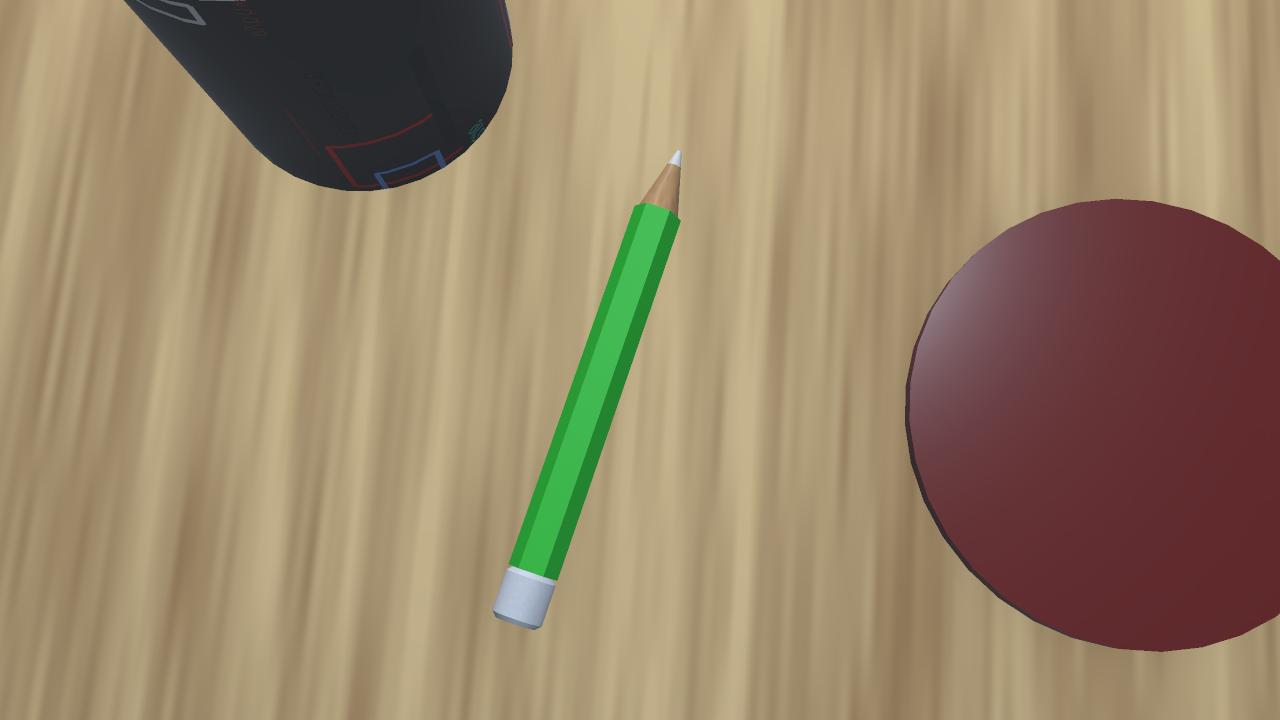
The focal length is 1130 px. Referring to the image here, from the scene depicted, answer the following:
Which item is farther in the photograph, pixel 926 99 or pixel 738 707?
pixel 926 99

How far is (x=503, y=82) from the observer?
230 mm

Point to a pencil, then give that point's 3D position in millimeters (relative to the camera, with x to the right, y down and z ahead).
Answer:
[591,405], at (-9, 9, 219)

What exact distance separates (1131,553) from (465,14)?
160 mm

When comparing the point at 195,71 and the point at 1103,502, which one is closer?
the point at 195,71

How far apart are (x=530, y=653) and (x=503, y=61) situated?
11.7cm

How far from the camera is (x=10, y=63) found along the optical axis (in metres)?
0.242

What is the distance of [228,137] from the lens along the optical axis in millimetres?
239

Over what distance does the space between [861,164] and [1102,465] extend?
78 mm

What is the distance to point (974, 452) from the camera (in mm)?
223

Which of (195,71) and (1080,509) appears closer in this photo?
(195,71)

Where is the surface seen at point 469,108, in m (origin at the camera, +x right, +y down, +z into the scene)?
(-0.033, -0.048, 0.219)

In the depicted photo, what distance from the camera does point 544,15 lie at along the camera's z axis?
24.4 cm

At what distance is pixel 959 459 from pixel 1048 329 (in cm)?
3.2

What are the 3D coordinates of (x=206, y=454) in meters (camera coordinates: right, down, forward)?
(-0.087, 0.019, 0.226)

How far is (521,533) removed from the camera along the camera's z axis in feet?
0.714

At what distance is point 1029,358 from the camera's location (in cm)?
22.6

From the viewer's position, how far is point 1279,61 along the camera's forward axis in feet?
0.797
